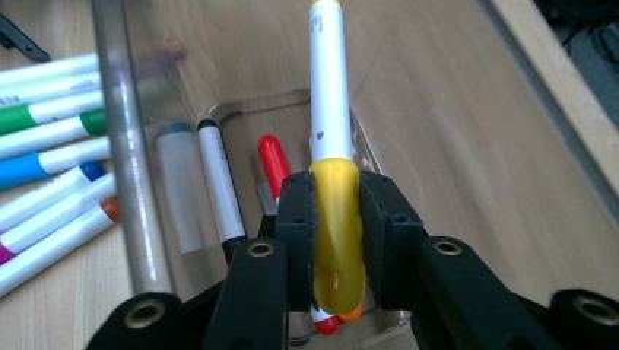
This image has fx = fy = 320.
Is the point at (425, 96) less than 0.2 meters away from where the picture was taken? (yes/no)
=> no
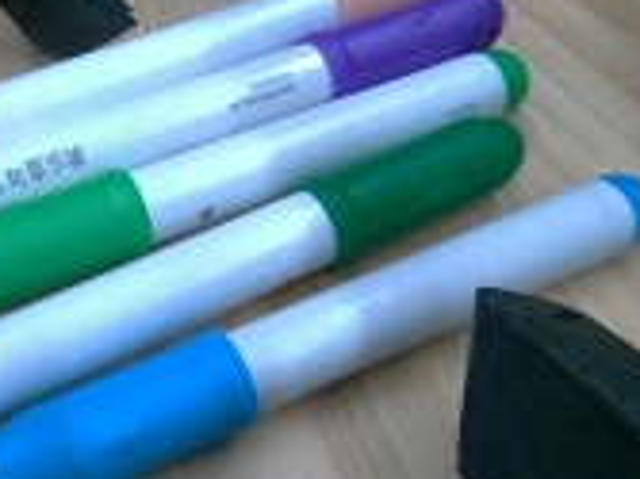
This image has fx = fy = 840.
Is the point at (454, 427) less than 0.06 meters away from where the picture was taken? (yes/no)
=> no
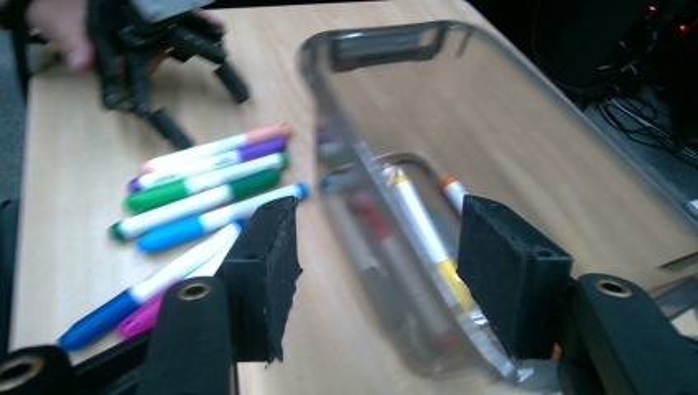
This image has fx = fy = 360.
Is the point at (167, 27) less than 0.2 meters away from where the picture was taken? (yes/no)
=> no
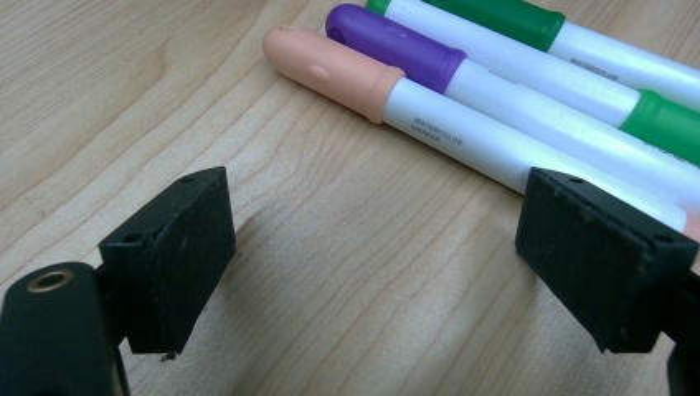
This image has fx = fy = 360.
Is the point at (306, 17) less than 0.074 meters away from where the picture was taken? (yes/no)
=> no
